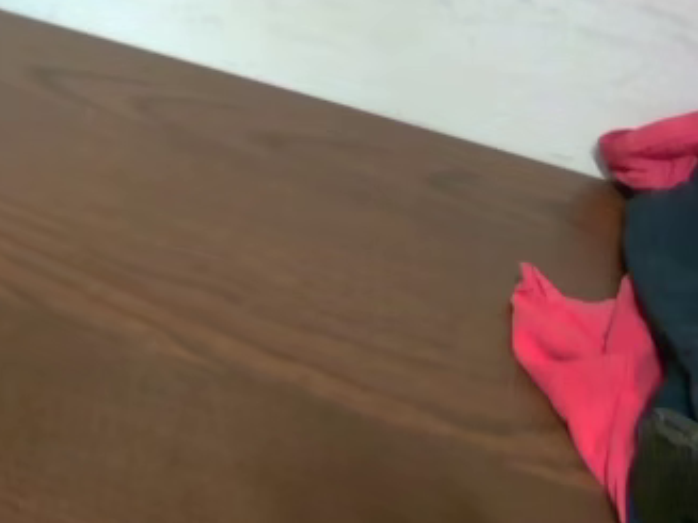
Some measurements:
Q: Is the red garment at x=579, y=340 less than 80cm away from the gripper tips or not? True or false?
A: True.
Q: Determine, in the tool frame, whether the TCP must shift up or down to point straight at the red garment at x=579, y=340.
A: Down.
